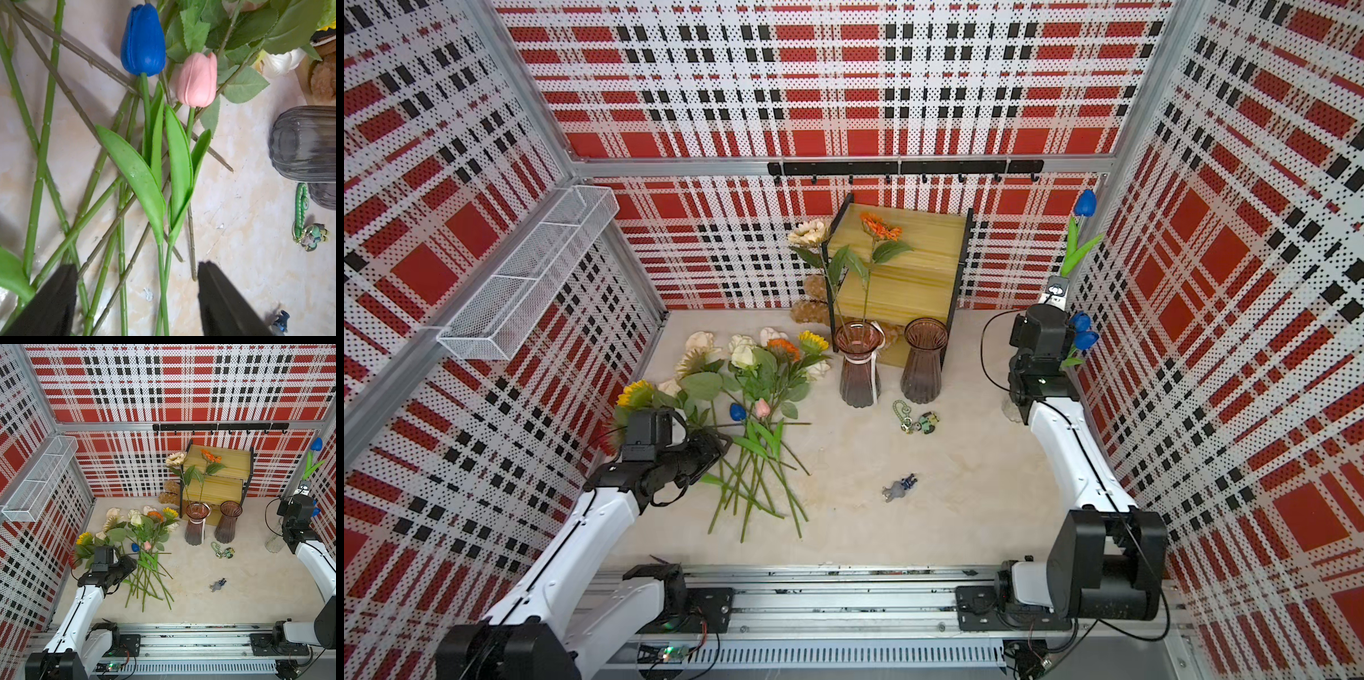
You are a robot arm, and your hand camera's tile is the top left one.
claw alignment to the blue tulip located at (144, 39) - right 5mm and up 77mm
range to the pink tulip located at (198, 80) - 186mm
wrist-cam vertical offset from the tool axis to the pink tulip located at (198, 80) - up 48mm
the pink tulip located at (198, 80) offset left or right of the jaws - right 50mm
